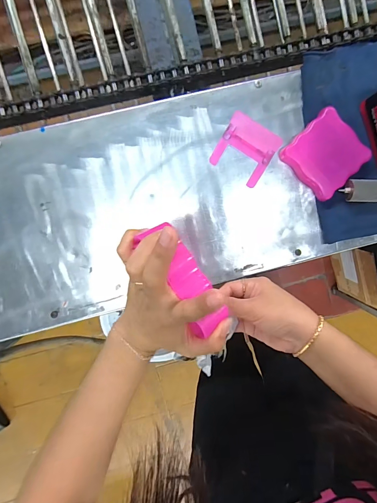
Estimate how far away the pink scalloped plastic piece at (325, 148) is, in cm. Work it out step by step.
Opposite edges: (299, 180), (352, 129)
Actual size ≈ 11.6 cm
Size in pixels = √((352 − 299)² + (180 − 129)²) = 74 px
Focal length ≈ 300 px
Distance = focal length × actual size ÷ size in pixels = 300 × 11.6 ÷ 74 = 47.0 cm
